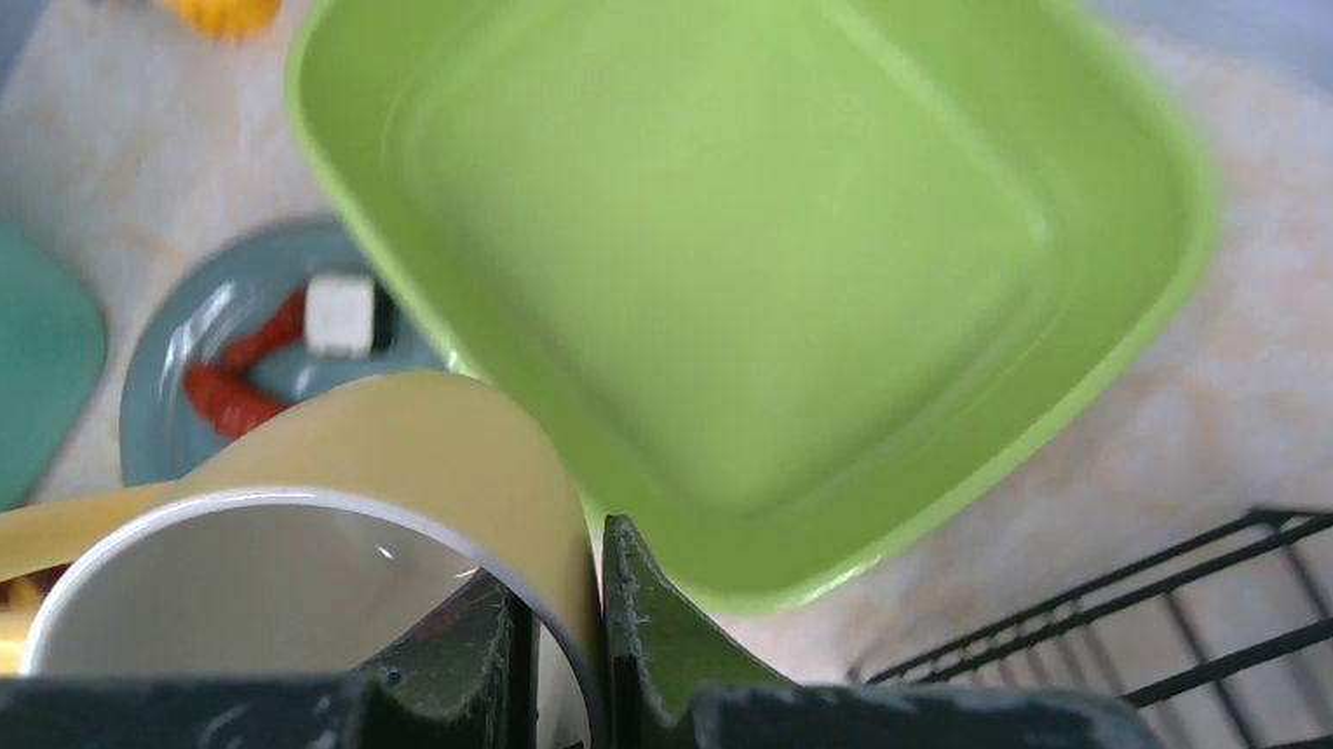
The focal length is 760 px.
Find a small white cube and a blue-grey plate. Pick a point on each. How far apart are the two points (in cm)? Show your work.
Small white cube: at (342, 291), depth ≈ 38.1 cm
Blue-grey plate: at (239, 286), depth ≈ 41.1 cm
Gap in the image plane ≈ 6.7 cm
Depth gap = 41.1 - 38.1 = 3.0 cm
Straight-line distance = √(gap in the image plane² + depth gap²) = √(6.7² + 3.0²) = 7.3 cm
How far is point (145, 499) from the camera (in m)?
0.143
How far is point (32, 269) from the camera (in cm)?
40.6
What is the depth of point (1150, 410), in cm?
34.8
